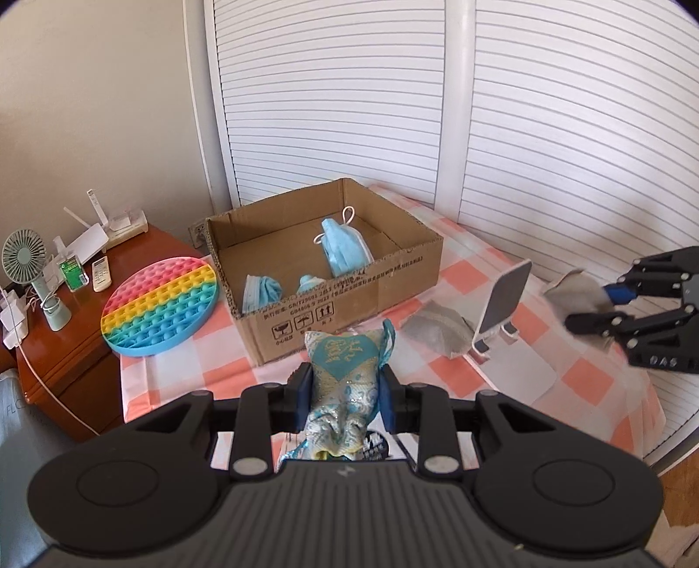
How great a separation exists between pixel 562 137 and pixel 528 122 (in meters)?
0.060

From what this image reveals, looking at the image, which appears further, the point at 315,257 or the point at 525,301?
the point at 315,257

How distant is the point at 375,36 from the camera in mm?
481

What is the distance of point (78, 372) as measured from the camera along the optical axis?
43.6 cm

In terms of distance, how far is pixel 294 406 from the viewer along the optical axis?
10.2 cm

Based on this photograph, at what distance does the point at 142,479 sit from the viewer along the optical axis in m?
0.048

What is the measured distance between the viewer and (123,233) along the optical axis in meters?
0.675

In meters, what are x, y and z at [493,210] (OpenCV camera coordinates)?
(0.265, -0.151, 0.530)

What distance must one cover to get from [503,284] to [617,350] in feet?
0.767

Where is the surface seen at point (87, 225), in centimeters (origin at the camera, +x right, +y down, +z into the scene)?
(-69.6, -18.5, 66.0)

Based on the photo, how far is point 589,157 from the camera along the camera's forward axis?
0.364m

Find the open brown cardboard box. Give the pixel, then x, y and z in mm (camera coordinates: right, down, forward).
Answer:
[406,271], at (71, -26, 372)

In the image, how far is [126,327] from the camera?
37.8 cm

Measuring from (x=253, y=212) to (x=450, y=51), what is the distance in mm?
424

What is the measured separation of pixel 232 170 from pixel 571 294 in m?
1.034

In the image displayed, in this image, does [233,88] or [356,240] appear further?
[233,88]

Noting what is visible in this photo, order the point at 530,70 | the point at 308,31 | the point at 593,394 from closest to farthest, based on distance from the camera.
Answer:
the point at 593,394 < the point at 530,70 < the point at 308,31

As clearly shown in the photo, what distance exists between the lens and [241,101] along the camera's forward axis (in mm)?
782

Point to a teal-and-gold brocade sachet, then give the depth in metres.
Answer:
[345, 372], 0.127 metres
